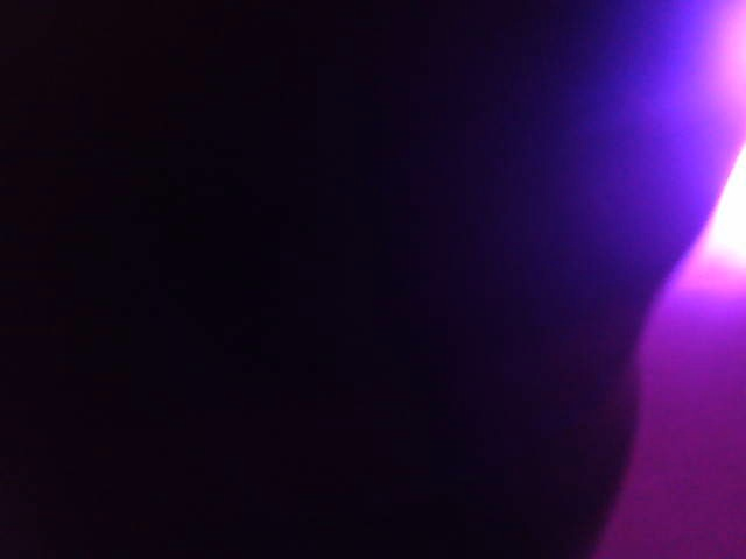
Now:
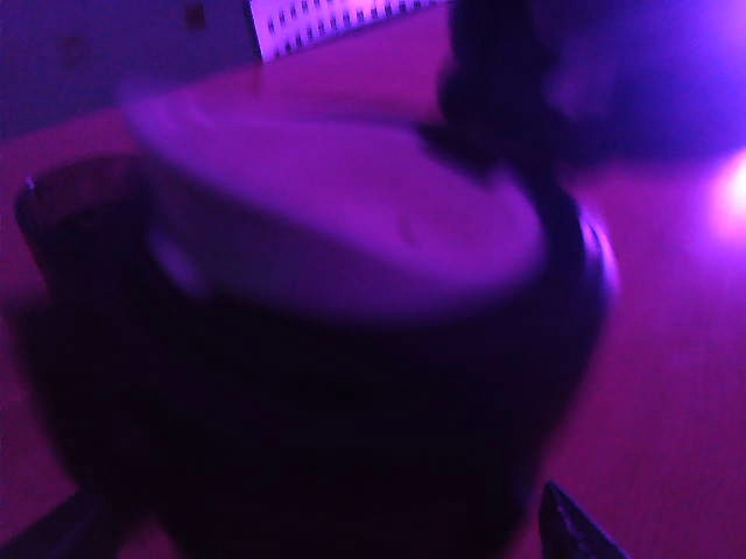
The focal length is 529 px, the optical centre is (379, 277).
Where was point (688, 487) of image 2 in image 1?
out of view
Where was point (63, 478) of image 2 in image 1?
out of view
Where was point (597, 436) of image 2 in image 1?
out of view
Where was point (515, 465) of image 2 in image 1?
out of view
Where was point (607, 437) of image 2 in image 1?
out of view
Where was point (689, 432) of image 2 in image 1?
out of view
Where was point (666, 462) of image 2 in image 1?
out of view
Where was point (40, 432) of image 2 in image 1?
out of view
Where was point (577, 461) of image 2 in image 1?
out of view
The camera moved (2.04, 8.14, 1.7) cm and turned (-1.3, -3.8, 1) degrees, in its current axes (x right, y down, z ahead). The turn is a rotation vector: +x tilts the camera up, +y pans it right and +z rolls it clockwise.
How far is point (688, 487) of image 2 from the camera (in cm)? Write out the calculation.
Same point in image 1: out of view, so can't triangulate
Depth by eye ~ 26.8 cm
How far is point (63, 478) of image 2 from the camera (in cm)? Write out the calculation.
Same point in image 1: out of view, so can't triangulate
Depth by eye ~ 25.0 cm
